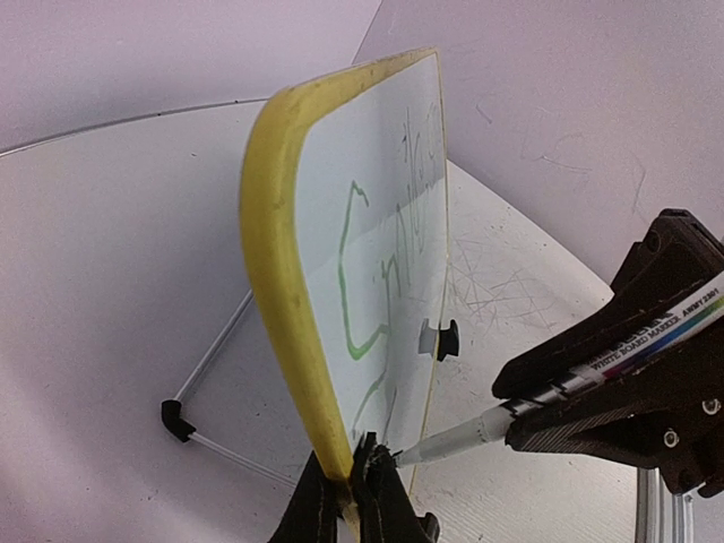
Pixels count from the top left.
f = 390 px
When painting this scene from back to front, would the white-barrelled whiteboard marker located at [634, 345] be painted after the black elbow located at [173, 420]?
yes
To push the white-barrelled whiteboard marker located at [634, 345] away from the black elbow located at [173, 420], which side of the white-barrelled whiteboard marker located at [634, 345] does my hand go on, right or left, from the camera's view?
left
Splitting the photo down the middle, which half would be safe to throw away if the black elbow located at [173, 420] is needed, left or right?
right
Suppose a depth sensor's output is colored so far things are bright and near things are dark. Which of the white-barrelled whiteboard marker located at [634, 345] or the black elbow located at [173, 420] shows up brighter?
the black elbow
